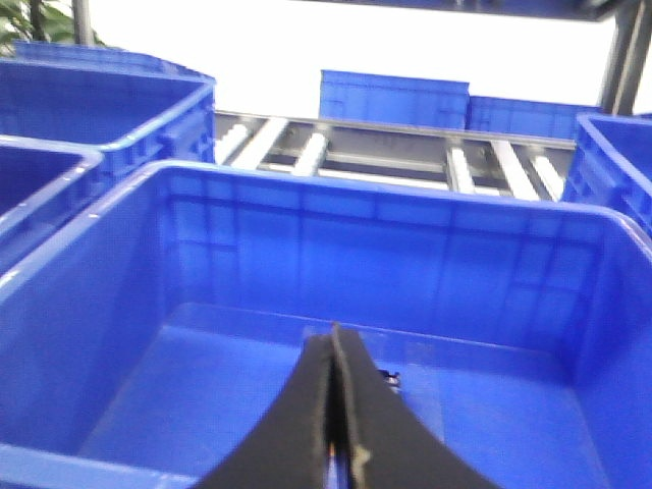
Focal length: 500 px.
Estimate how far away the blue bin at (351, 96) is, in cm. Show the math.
Actual size: about 41.0 cm
Opposite edges: (321, 93), (465, 106)
Apparent size = sqrt((465 - 321)^2 + (106 - 93)^2) = 145 px
Distance from the camera = focal length * actual size / apparent size = 500 * 41.0 / 145 = 141.4 cm
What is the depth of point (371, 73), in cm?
141.5
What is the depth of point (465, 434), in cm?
42.2
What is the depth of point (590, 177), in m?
0.630
